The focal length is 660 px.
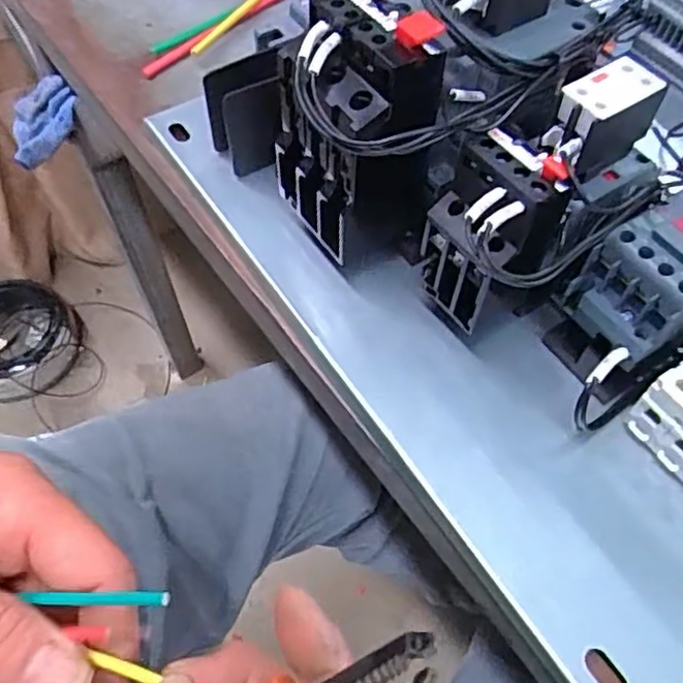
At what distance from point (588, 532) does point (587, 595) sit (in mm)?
30

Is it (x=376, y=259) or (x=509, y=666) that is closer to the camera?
(x=376, y=259)

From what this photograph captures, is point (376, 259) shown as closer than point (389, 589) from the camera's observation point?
Yes

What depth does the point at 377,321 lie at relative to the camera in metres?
0.355

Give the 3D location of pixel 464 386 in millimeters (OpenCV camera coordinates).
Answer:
(62, 23, 336)

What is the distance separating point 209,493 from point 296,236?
19.6cm

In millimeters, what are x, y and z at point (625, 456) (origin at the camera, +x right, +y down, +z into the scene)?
(138, 56, 321)

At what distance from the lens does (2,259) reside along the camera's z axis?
1049 mm

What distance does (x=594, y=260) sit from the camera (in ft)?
0.972

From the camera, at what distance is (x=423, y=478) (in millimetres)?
311

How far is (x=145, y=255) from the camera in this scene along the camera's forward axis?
78.4 centimetres

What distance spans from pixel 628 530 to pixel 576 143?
18.0 centimetres

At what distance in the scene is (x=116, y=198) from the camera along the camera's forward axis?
716 millimetres

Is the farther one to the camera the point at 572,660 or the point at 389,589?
the point at 389,589

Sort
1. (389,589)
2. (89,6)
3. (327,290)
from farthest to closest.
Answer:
(389,589) > (89,6) > (327,290)

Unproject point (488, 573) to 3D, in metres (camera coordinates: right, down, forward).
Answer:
(0.064, 0.101, 0.287)

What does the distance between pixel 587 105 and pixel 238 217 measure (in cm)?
20.1

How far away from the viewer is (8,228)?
3.377ft

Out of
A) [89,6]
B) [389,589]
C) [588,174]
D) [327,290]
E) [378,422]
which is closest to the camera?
[588,174]

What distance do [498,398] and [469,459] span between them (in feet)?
0.124

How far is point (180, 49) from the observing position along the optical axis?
18.81 inches

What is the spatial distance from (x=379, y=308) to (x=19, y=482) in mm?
199

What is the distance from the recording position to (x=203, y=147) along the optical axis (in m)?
0.420
